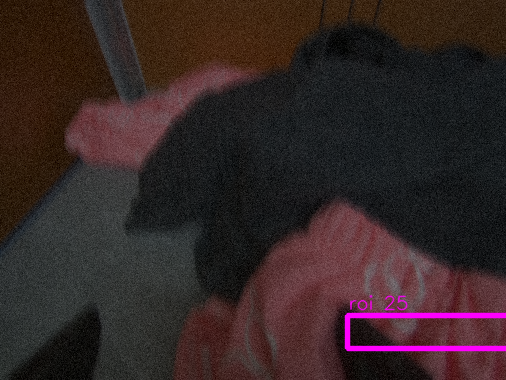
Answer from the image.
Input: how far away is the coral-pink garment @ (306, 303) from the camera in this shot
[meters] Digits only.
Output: 0.095
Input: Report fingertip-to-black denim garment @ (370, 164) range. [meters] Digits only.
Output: 0.097
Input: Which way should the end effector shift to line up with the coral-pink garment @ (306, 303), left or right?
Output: right
